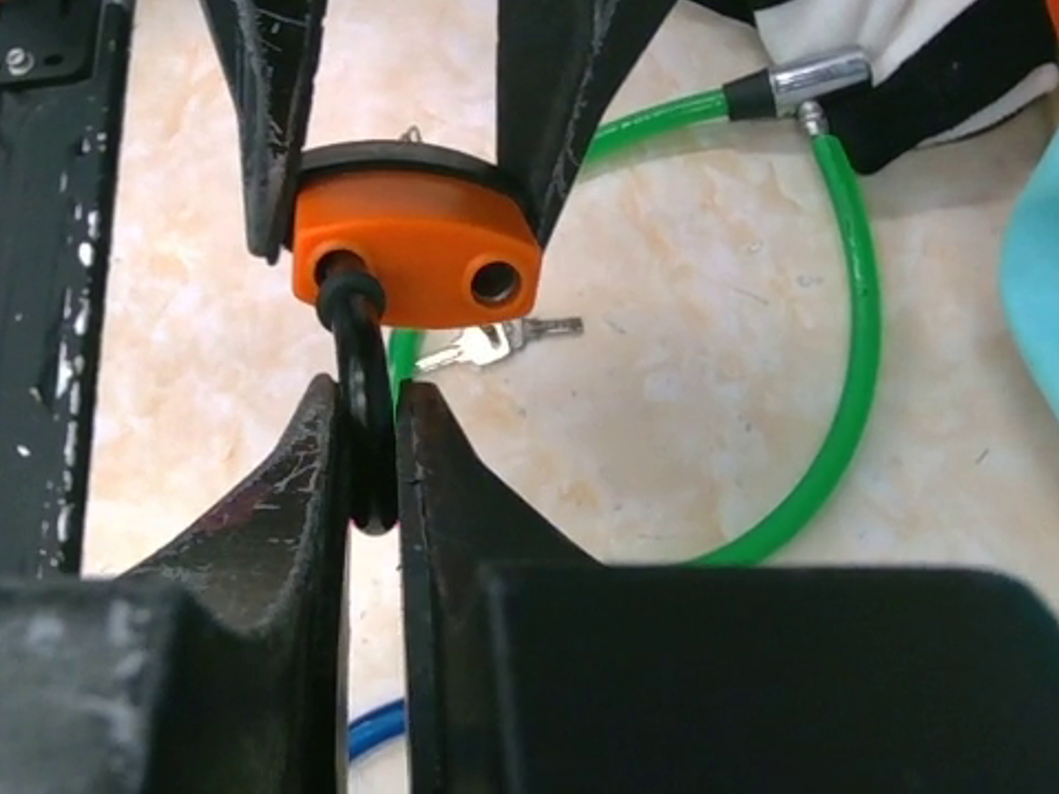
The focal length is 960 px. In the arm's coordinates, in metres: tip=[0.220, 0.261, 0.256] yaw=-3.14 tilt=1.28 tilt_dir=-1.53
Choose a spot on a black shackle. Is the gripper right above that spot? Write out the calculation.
Black shackle: pixel (361, 397)
Spot straight below the gripper: (475, 572)
Error right in the image ≈ -0.001 m
Error up in the image ≈ -0.005 m, after correcting for the viewing angle (in raw pixels, the point is above the landing spot)
Image right, in the arm's axes = (cos(yaw), sin(yaw)) = (cos(-3.14), sin(-3.14)) = (-1.000, -0.002)
Image up, in the arm's axes = (-sin(yaw), cos(yaw)) = (0.002, -1.000)
Move = error right · image right + error up · image up = -0.001 · (-1.000, -0.002) + (-0.005) · (0.002, -1.000) = (0.001, 0.005) m
Target = tip + move = (0.220, 0.261) + (0.001, 0.005) = (0.221, 0.266) m
Distance to move = √(0.001² + 0.005²) = 0.005 m
Lined up (within 0.02 m)? 0.005 < 0.02, so yes
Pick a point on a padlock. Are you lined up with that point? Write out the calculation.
Padlock: pixel (414, 246)
Spot straight below the gripper: (475, 572)
Error right in the image ≈ 0.004 m
Error up in the image ≈ 0.025 m
Image right, in the arm's axes = (cos(yaw), sin(yaw)) = (cos(-3.14), sin(-3.14)) = (-1.000, -0.002)
Image up, in the arm's axes = (-sin(yaw), cos(yaw)) = (0.002, -1.000)
Move = error right · image right + error up · image up = 0.004 · (-1.000, -0.002) + 0.025 · (0.002, -1.000) = (-0.004, -0.025) m
Target = tip + move = (0.220, 0.261) + (-0.004, -0.025) = (0.216, 0.236) m
Distance to move = √((-0.004)² + (-0.025)²) = 0.025 m
Lined up (within 0.02 m)? 0.025 ≥ 0.02, so no
